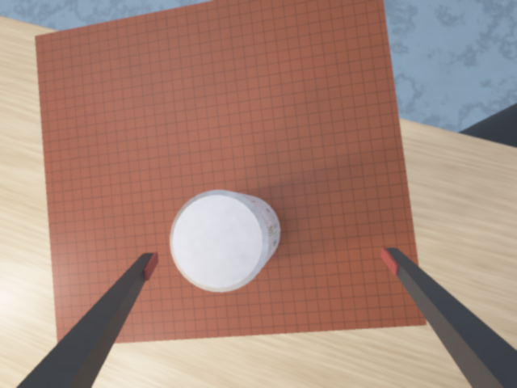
My fingers vs the can: how far apart, left to right? Answer: Probably 1.2 inches to the left.
Required end-effector translation to the spot at x=361, y=17? Answer: The move is 4.0 inches to the right, 5.2 inches up and 9.9 inches forward.
How far does the hand need to go straight ahead to be even with the can? Answer: It's 3.5 inches.
What is the depth gap between the gripper fingertips and the spot at x=316, y=244, along the approach direction only? Answer: About 6.9 inches.
Give the along-axis distance from the fingertip plane to the spot at x=203, y=194. Answer: 4.1 inches ahead.
how far left-right is the spot at x=203, y=194 relative to the hand Answer: 1.7 inches to the left, more or less.
